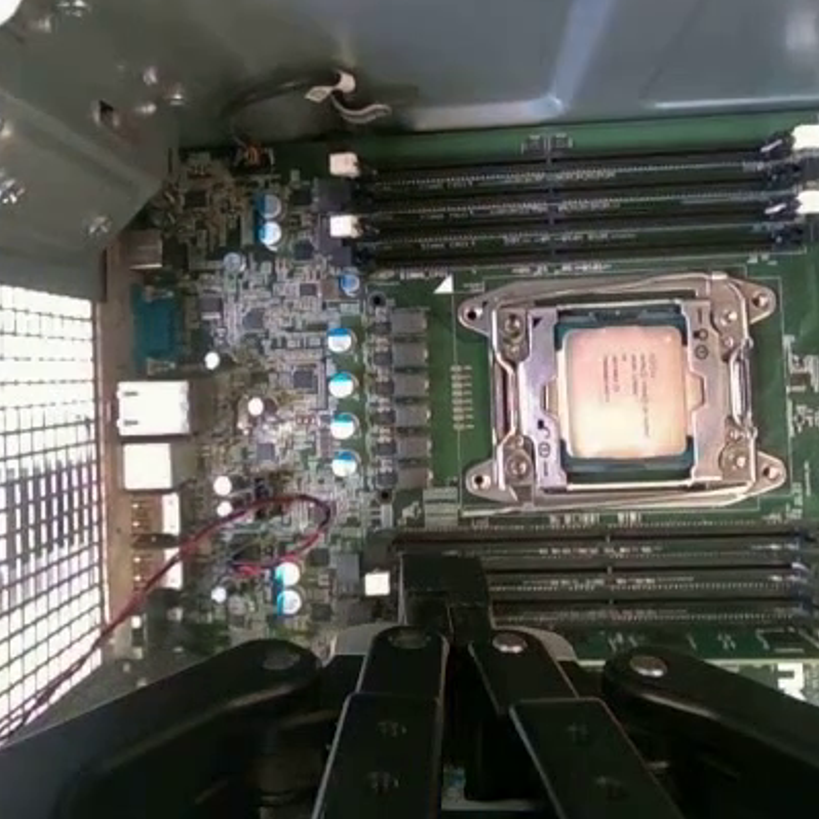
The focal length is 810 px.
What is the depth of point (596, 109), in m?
0.263
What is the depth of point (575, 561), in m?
0.263
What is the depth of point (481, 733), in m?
0.107
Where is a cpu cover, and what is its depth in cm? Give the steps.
Position in the image: (520, 393)
Edge pixels: (617, 280), (625, 491)
Size in pixels = sqrt((625 - 617)^2 + (491 - 280)^2) = 211 px
True size: about 6.9 cm
Depth = focal length * true size / size in pixels = 810 * 6.9 / 211 = 26.5 cm
